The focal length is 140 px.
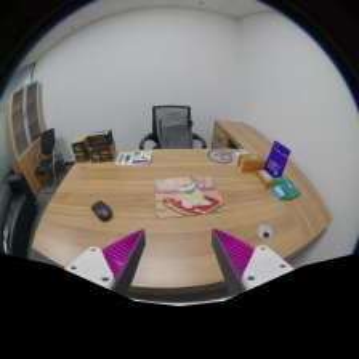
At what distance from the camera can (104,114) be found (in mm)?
1585

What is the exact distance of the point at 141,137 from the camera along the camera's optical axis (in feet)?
6.142

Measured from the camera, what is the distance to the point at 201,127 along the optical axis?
1855mm

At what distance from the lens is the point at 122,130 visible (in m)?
1.773

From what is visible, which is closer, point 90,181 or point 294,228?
point 294,228

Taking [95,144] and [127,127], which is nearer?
[95,144]

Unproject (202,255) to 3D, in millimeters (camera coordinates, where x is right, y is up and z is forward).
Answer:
(68, -227, 366)

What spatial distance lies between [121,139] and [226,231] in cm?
189.5

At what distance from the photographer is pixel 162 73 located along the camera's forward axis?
135.4 centimetres

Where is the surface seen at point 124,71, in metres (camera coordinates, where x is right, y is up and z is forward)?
(-0.701, 1.355, 1.258)

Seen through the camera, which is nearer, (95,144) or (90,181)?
(90,181)

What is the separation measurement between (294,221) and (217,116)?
5.551 ft

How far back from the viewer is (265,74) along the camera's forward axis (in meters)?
0.958

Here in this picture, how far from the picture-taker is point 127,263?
0.088 meters

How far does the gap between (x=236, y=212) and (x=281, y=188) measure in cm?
32.2

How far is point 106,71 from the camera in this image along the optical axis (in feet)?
3.927

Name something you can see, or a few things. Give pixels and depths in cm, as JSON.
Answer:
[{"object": "purple upright sign", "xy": [279, 157], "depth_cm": 62.1}, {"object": "small dark mouse", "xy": [101, 210], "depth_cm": 43.2}, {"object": "wooden table", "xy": [152, 241], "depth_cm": 39.7}, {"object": "printed mat", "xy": [188, 197], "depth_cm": 54.3}, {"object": "black office chair", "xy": [172, 127], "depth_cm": 132.1}]

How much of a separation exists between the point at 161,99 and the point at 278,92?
1.393 meters
